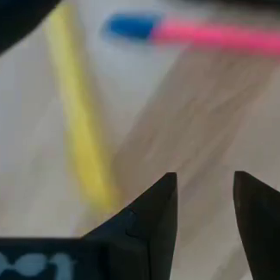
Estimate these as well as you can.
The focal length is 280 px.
How far is the yellow pencil at pixel (x=81, y=116) displaced vertically from the end effector's aim, in the end effector frame in millimetres?
up 16 mm
Where does the yellow pencil at pixel (x=81, y=116) sit, left or right, with respect to the gripper?
(a) left
(b) right
(a) left
The yellow pencil at pixel (x=81, y=116): how far in front of the fingers, along the direction the hand points?
(a) 24 mm
(b) 43 mm
(b) 43 mm
